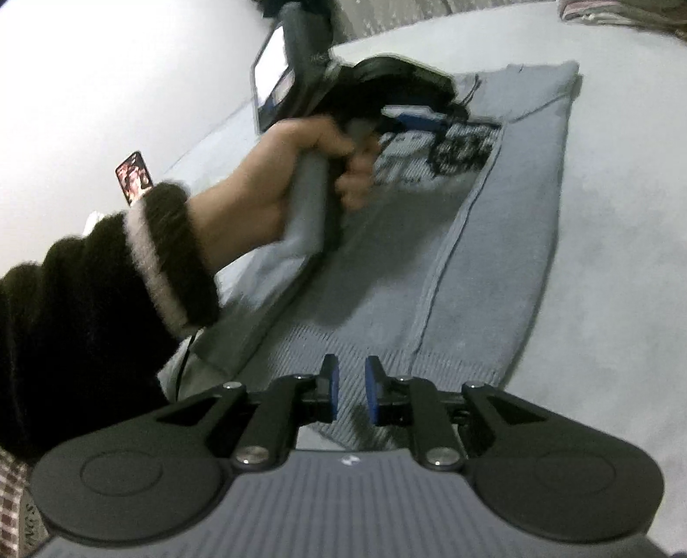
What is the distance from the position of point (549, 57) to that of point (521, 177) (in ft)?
1.224

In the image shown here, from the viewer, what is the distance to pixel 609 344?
117 mm

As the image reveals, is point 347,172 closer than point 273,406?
No

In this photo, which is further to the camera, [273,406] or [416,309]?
[416,309]

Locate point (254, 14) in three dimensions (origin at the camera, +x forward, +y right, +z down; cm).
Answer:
(179.7, -68.1, -201.2)

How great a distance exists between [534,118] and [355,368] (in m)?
0.284

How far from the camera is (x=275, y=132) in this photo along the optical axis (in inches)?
7.90

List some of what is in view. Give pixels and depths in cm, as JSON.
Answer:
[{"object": "ribbed hem", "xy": [345, 343], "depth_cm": 19.7}, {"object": "phone", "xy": [134, 177], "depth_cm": 48.7}, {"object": "sweater", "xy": [488, 264], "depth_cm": 17.7}, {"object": "fluffy black sleeve", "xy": [92, 291], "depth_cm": 16.6}]

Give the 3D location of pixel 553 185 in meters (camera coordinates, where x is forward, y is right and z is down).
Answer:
(0.188, 0.147, -0.067)

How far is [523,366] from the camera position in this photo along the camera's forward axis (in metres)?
0.136

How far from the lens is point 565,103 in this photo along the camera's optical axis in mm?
242

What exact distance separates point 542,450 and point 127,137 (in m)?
2.008

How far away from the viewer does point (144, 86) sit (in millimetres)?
1393

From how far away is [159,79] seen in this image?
145.1cm

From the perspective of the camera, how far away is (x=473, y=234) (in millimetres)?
196

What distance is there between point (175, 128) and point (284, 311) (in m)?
1.904

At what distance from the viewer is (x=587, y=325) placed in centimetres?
12.9

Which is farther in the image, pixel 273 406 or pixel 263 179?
pixel 263 179
